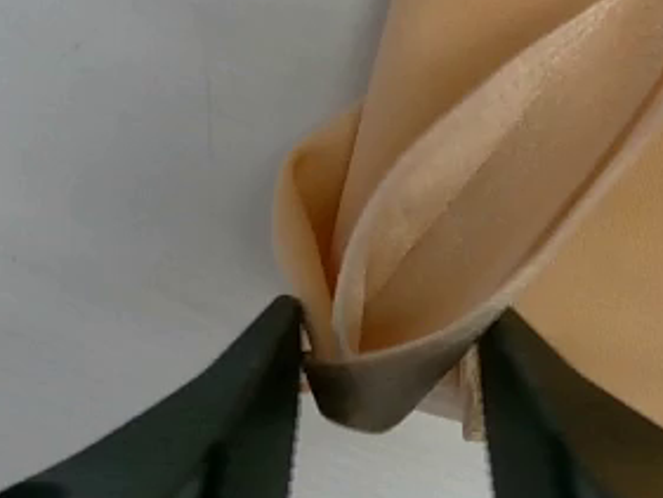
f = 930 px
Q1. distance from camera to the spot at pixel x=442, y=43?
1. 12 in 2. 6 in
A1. 2

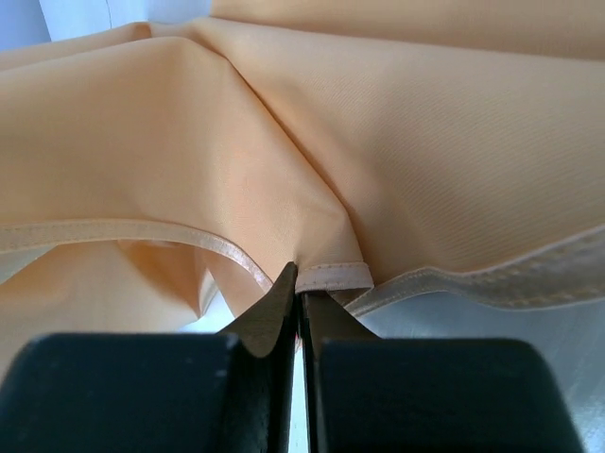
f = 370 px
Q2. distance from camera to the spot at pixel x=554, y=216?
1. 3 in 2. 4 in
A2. 1

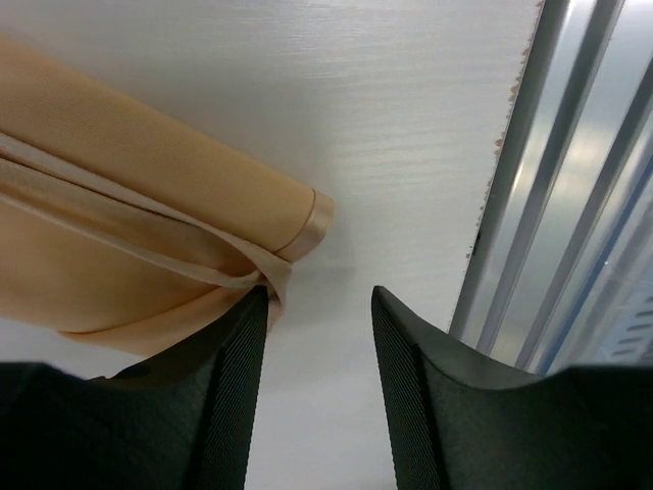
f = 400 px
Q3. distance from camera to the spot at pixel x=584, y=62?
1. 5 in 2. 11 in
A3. 1

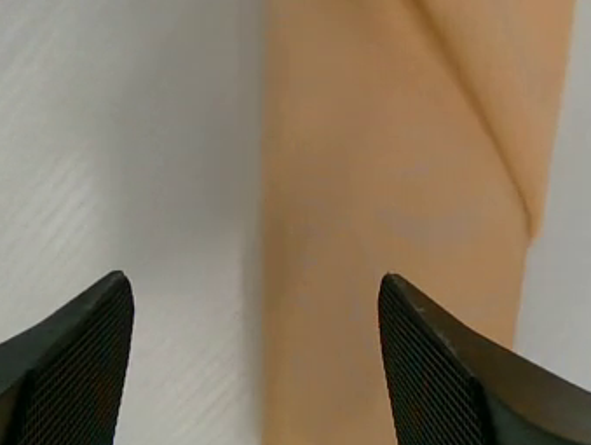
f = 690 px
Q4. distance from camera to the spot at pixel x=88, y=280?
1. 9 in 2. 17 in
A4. 1

